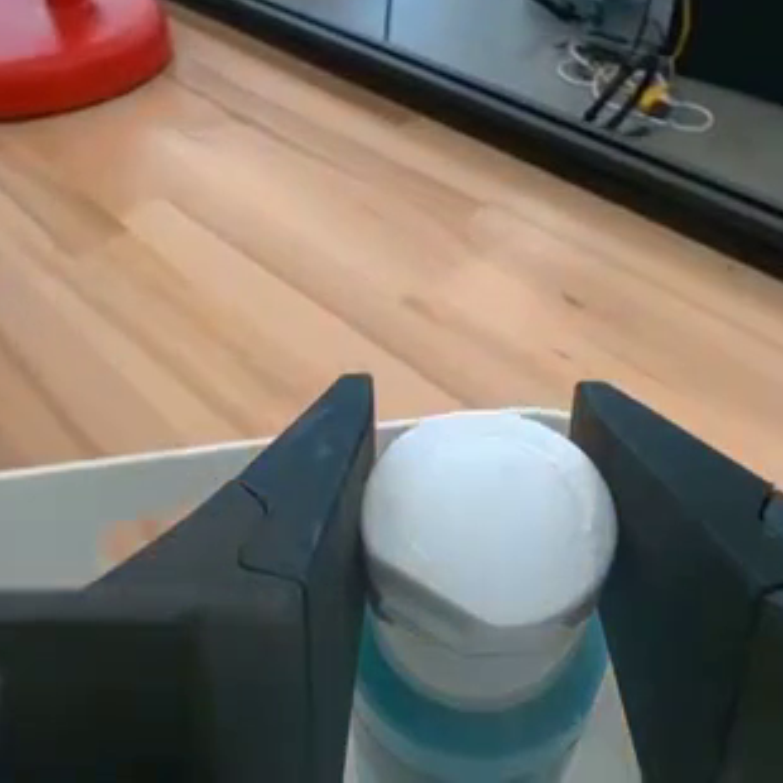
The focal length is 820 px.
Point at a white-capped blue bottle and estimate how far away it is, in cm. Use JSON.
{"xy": [488, 514], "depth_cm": 8.6}
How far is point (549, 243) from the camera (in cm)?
32.5
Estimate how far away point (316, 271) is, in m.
0.312
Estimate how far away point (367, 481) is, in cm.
8.9
